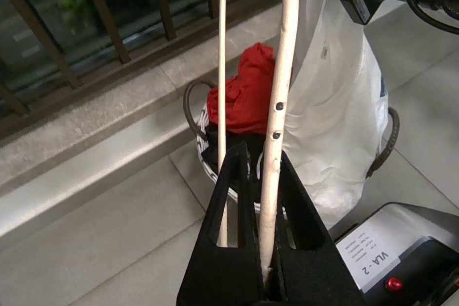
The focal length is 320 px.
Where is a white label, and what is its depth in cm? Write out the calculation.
Pixel: (370, 256)
Edge pixels: (349, 234), (384, 274)
Size in the image = √((384 − 349)² + (274 − 234)²) = 53 px
True size ≈ 10.1 cm
Depth = focal length × true size ÷ size in the image = 320 × 10.1 ÷ 53 = 61.0 cm
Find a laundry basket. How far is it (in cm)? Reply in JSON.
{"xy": [198, 126], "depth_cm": 70.1}
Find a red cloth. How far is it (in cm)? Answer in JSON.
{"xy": [248, 85], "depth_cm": 68.0}
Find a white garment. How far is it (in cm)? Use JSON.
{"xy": [335, 121], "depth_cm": 50.2}
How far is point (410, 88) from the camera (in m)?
1.11
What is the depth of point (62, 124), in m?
0.78
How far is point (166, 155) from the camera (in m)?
1.05
